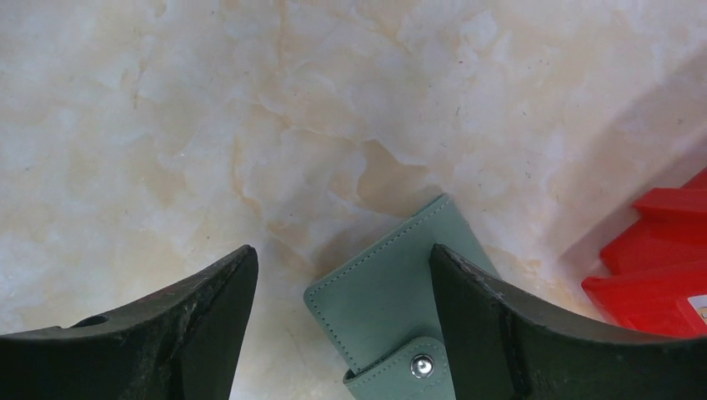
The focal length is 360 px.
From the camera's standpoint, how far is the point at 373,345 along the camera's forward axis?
150 mm

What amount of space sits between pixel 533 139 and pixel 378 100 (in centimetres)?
7.3

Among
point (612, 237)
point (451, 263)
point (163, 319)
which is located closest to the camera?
point (163, 319)

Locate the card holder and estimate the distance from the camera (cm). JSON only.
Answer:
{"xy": [390, 288], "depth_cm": 15.0}

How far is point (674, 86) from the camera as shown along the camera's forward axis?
0.168 meters

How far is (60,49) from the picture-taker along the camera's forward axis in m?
0.143

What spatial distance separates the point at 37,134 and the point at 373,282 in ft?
0.490

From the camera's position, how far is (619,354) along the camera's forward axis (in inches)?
1.83

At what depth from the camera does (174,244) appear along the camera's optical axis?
0.152m

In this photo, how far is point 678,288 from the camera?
0.120 m

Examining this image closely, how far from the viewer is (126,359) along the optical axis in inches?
2.40

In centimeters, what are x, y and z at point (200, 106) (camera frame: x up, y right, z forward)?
(4.0, -6.4, 14.9)

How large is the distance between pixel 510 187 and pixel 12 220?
21.2 cm

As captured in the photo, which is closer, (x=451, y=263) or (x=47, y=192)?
(x=451, y=263)

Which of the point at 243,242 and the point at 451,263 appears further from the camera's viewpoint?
the point at 243,242

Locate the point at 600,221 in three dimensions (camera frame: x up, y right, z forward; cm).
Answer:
(-0.9, 11.7, 16.9)

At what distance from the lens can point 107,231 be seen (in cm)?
15.0

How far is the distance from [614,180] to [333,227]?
0.134m
